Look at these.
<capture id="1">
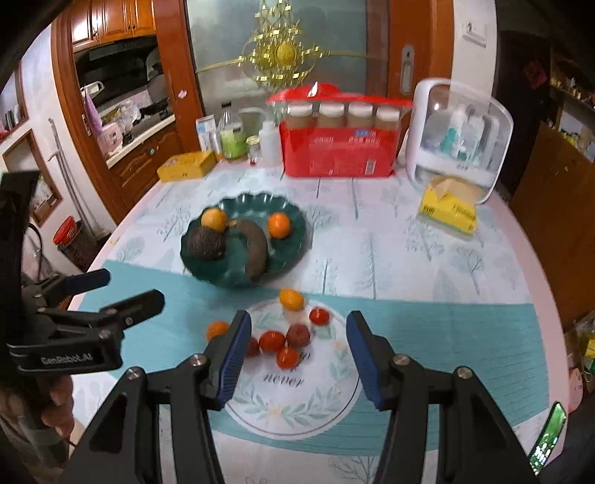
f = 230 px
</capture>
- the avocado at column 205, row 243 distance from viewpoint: 355 mm
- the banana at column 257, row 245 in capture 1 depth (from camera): 354 mm
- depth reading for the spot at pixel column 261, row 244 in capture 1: 358 mm
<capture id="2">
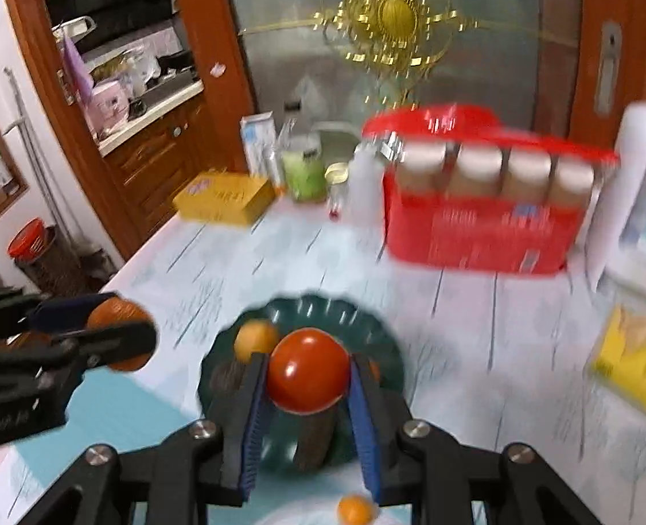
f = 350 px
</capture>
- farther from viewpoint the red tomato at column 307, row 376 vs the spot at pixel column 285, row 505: the spot at pixel column 285, row 505
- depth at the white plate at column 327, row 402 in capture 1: 236 mm
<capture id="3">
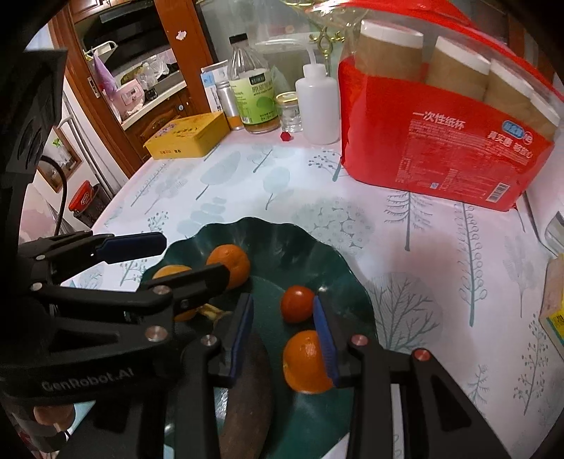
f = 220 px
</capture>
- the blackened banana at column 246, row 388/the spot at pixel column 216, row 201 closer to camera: the blackened banana at column 246, row 388
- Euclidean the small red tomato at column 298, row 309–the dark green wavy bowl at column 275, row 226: 83 mm
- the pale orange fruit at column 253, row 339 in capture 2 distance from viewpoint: 391 mm
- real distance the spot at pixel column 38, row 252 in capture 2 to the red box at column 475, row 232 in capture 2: 1426 mm
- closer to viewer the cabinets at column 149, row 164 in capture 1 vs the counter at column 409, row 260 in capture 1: the counter
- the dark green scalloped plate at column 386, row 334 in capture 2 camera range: 402 mm
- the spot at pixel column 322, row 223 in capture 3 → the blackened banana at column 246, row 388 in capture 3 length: 173 mm
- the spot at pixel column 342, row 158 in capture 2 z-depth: 611 mm
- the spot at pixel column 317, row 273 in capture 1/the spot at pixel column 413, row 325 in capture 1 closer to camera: the spot at pixel column 413, row 325 in capture 1
